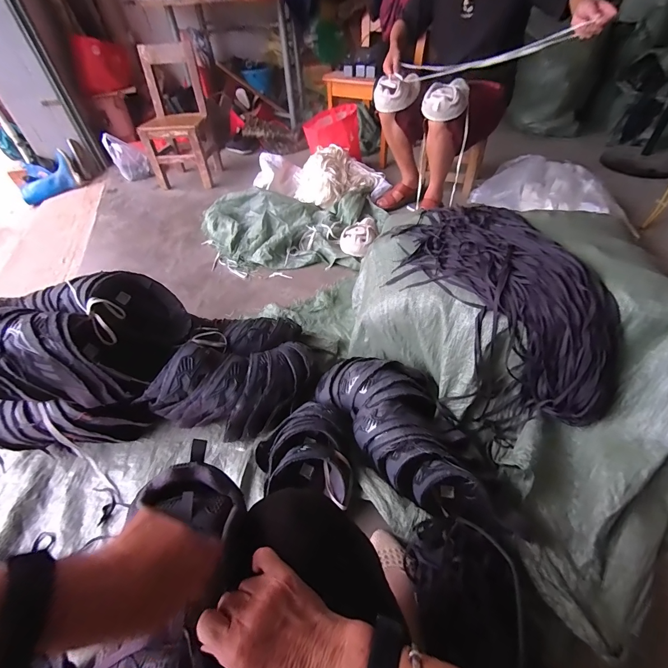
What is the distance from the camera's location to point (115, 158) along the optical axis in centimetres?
214.2

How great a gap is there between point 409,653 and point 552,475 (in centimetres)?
68.7

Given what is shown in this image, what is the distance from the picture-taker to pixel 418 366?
914mm

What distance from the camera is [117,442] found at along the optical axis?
2.892 feet

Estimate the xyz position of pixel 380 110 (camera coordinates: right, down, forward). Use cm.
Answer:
(19.4, -92.5, 141.1)

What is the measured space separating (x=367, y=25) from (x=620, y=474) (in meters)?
2.521

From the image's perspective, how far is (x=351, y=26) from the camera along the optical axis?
2089 millimetres

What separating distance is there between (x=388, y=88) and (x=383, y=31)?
98.5 centimetres

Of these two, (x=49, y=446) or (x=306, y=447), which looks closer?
(x=306, y=447)

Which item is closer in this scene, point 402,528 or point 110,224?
point 402,528

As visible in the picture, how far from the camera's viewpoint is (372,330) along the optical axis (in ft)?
3.022

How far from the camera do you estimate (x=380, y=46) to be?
2.024 meters

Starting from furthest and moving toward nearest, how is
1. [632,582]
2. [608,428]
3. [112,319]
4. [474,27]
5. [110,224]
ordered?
1. [110,224]
2. [474,27]
3. [112,319]
4. [608,428]
5. [632,582]

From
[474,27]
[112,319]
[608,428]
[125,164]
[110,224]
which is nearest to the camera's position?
[608,428]

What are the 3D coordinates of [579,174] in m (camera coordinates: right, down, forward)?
(1.060, -0.689, 1.473)

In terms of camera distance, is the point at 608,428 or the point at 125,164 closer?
the point at 608,428

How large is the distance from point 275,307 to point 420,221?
1.800ft

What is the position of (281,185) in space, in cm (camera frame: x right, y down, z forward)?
(-29.2, -82.9, 189.9)

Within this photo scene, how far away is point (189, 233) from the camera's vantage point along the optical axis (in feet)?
5.587

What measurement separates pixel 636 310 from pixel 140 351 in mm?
1109

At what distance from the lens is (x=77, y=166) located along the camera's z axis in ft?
7.214

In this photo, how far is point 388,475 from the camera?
72.9 cm

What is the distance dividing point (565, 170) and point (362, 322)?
4.302 ft
